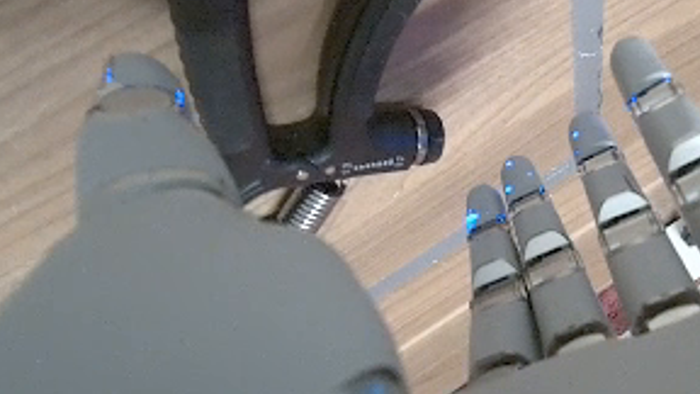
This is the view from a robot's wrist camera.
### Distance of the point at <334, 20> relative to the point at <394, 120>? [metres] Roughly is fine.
0.05

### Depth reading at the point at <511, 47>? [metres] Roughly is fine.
0.24

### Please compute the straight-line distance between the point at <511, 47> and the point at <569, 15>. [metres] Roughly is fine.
0.03

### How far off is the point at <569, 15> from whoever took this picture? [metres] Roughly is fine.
0.24

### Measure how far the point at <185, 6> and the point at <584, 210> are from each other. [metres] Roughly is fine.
0.31

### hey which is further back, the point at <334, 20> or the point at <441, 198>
point at <441, 198>

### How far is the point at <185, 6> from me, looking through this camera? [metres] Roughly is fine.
0.17

